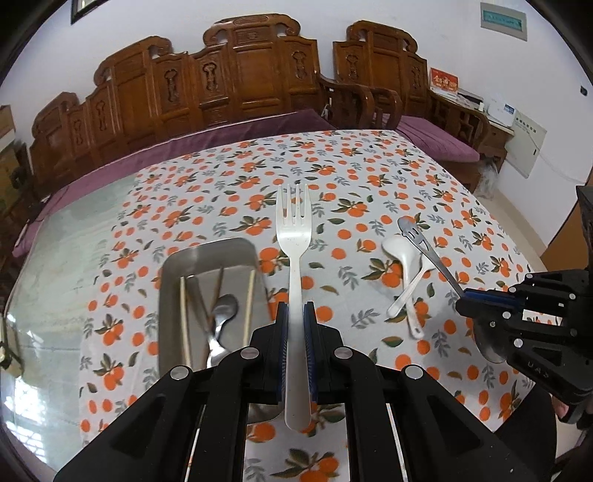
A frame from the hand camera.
Identify whichever of pixel (113, 340) and pixel (303, 63) lies farther from the camera.
[A] pixel (113, 340)
[B] pixel (303, 63)
[B] pixel (303, 63)
Is pixel (324, 98) nearer to the point the photo was taken from than pixel (155, 277)?
[A] Yes
[B] No
[B] No
Distance of pixel (381, 376) from the lens?
[A] 18 millimeters
[B] 36 millimeters
[C] 71 millimeters
[C] 71 millimeters
distance camera pixel (369, 62)
[A] 965 millimeters
[B] 678 millimeters
[A] 965 millimeters
Is pixel (253, 196) in excess of 1000 millimeters from the lens?
[A] No
[B] Yes
[A] No
Measure the straight-line distance from pixel (253, 196) to pixel (324, 98).
[A] 1815 millimeters
[B] 977 millimeters
[C] 526 millimeters
[B] 977 millimeters
I need the actual distance from pixel (155, 277) to pixel (369, 62), not the on-screen one.
[A] 1512 millimeters
[B] 1066 millimeters
[C] 752 millimeters
[D] 2144 millimeters
[A] 1512 millimeters
